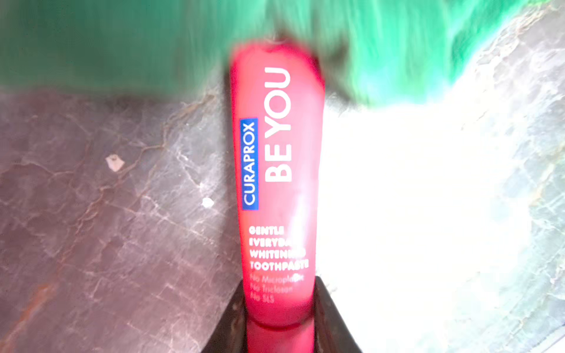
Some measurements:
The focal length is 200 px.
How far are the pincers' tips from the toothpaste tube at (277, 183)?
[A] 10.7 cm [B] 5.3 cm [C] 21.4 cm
B

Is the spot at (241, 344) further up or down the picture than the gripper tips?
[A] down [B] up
A

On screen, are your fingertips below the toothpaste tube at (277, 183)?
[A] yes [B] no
A

